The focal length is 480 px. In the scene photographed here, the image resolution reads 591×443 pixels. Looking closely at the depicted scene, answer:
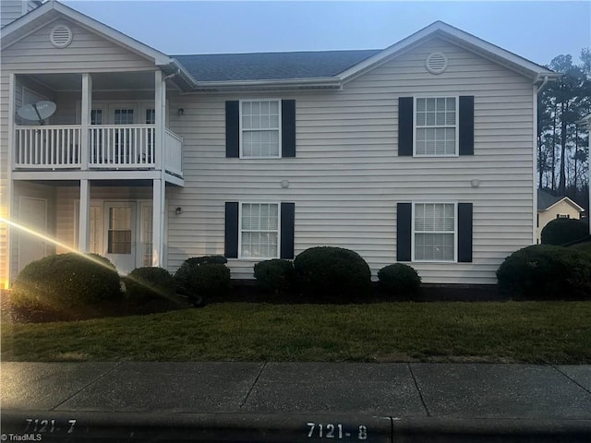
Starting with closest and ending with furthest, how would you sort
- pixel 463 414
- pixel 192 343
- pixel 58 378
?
pixel 463 414 < pixel 58 378 < pixel 192 343

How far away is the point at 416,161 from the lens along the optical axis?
12.5 meters

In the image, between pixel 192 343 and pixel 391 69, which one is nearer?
pixel 192 343

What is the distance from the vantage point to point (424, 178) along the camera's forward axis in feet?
41.0

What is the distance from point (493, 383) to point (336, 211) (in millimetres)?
7874

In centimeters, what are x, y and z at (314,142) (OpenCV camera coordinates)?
(51, -211, 1280)

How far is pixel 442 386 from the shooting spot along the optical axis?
5.17 m

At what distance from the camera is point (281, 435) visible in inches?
168

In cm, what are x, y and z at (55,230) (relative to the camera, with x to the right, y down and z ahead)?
(-675, 25, 1348)

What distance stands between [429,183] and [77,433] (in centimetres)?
1020

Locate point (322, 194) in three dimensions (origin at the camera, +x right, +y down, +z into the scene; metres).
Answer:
(0.73, -0.73, 12.80)

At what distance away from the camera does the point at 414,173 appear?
12523 millimetres

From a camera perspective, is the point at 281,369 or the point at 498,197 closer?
the point at 281,369

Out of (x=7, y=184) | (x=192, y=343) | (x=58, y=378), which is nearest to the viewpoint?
(x=58, y=378)

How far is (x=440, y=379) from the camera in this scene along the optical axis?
5.39 meters

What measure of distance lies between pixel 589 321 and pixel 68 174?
11382 millimetres

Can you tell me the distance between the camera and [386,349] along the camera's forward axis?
6617 millimetres

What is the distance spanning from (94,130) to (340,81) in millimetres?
6347

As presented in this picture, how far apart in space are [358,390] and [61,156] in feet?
34.2

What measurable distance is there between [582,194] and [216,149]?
1917 inches

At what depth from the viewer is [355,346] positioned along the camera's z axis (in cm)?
674

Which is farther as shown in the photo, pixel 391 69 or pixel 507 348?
pixel 391 69

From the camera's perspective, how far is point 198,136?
516 inches
